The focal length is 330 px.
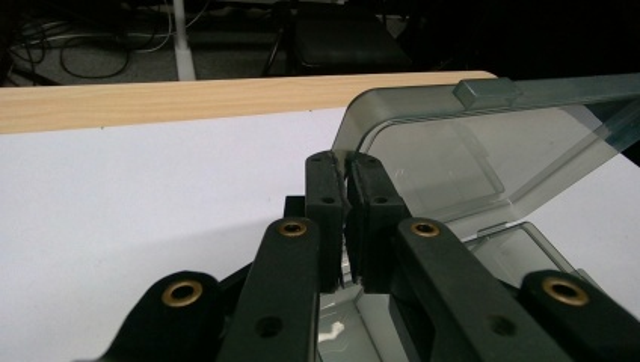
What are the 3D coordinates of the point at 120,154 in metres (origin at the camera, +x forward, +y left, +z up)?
(0.269, 0.164, 0.021)

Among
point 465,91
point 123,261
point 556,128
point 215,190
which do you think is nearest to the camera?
point 465,91

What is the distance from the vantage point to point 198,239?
233 mm

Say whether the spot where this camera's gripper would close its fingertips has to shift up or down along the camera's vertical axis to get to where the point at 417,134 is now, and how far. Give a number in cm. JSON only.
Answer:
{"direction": "up", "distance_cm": 2.3}

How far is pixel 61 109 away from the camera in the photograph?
1.040 feet

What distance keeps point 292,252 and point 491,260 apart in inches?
8.43

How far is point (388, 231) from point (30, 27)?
1.948 metres

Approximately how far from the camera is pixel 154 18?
1.664m

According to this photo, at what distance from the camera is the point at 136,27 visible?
1579 millimetres

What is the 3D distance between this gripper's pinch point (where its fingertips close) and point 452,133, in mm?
52

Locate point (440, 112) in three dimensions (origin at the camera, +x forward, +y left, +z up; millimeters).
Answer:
(98, -36, 20)

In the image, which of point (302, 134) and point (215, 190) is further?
point (302, 134)

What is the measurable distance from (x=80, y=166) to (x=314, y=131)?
205 mm

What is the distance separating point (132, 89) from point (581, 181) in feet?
1.716

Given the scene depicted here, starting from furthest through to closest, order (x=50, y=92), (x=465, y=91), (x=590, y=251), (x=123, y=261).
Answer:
1. (x=50, y=92)
2. (x=590, y=251)
3. (x=123, y=261)
4. (x=465, y=91)

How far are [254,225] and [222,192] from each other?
0.134 ft

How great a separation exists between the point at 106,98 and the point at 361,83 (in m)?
0.315

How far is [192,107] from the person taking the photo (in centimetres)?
35.7

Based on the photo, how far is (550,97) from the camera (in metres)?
0.113

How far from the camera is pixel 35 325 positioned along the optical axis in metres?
0.178

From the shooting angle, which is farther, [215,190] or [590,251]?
[590,251]

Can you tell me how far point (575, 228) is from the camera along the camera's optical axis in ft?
1.056

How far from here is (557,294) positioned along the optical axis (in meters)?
0.057

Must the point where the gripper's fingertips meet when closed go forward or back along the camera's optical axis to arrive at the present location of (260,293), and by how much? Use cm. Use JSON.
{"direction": "back", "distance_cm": 5.7}

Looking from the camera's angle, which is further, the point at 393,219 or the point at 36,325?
the point at 36,325

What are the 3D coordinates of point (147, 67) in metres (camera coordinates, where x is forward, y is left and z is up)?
(1.408, 0.743, 0.492)

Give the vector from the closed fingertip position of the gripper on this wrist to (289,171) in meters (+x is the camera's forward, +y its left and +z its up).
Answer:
(0.184, 0.037, 0.015)
